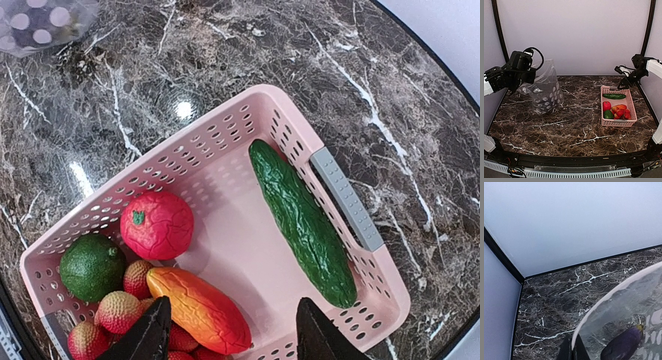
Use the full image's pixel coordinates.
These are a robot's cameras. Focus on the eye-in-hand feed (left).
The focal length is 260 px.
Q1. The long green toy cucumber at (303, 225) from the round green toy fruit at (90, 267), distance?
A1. 7 in

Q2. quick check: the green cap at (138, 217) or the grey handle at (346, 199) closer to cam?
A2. the grey handle

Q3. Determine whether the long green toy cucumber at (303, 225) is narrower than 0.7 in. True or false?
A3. false

